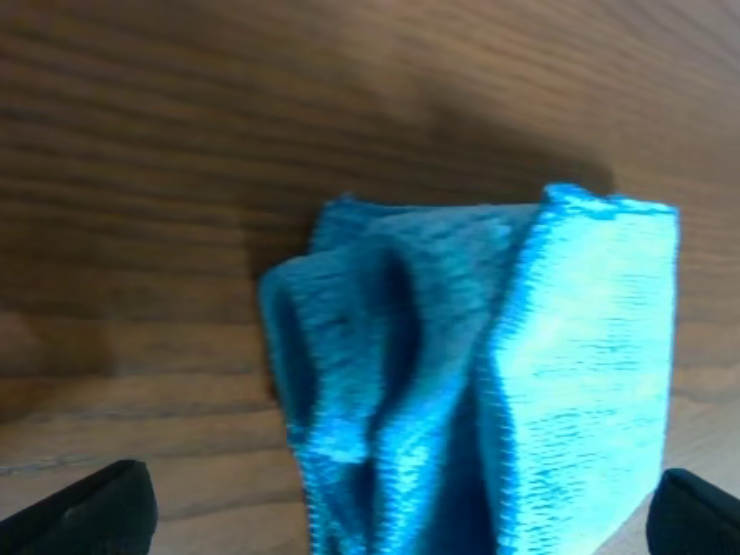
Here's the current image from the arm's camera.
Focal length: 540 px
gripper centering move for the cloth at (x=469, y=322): 1.6 cm right; 1.7 cm up
